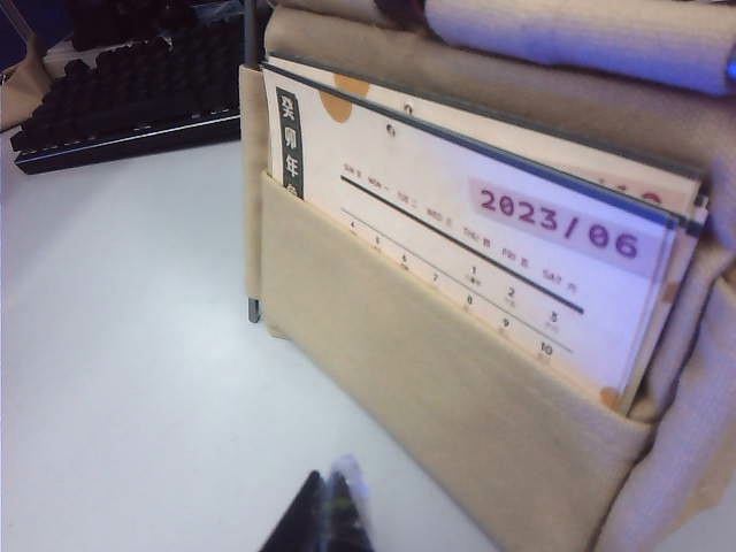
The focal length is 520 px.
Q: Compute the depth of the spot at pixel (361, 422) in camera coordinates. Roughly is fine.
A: approximately 9 in
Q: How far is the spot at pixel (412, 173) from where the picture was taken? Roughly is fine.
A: approximately 6 in
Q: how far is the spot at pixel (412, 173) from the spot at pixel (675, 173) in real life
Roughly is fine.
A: approximately 3 in
